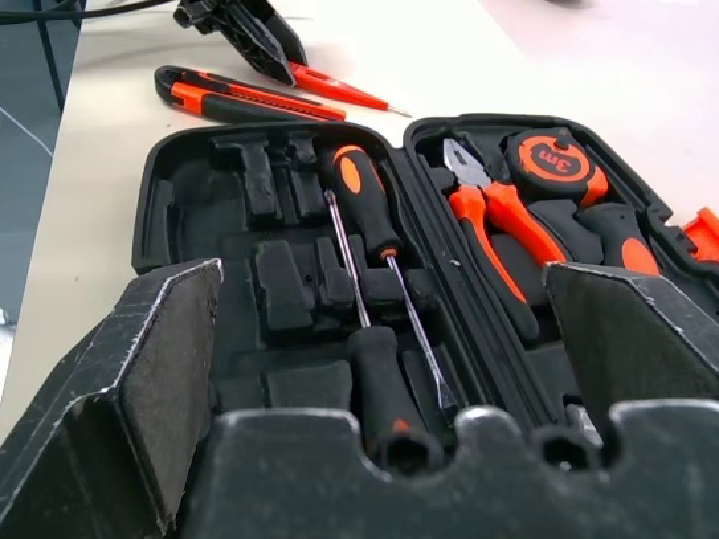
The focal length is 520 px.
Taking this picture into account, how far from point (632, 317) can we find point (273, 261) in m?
0.189

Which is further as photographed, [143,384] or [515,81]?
[515,81]

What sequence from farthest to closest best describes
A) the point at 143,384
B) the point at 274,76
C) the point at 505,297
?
1. the point at 274,76
2. the point at 505,297
3. the point at 143,384

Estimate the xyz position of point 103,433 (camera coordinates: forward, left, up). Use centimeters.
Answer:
(5.8, 2.8, -1.8)

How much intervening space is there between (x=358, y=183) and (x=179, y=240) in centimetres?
9.9

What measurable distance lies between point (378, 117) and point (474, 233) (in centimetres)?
15.2

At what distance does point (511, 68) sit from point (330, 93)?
0.607 ft

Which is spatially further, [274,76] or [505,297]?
[274,76]

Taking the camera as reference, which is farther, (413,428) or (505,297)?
(505,297)

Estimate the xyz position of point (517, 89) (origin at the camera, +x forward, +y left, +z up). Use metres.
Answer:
(0.444, -0.133, 0.153)

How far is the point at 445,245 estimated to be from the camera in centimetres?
26.7

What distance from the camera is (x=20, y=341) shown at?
0.747ft

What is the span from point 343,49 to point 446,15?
0.490 ft

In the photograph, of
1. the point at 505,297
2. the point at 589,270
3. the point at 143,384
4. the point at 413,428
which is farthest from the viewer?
the point at 505,297

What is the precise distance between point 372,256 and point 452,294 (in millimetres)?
45

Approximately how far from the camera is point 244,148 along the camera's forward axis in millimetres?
301

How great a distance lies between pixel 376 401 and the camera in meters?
0.206

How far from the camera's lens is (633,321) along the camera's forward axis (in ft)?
0.243

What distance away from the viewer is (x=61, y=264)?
0.844 feet

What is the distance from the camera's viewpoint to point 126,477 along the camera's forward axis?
0.061m

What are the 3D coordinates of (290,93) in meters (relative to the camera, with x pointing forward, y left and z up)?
(0.388, 0.051, 0.132)

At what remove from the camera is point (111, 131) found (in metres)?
0.332

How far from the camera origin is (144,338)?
0.210 feet
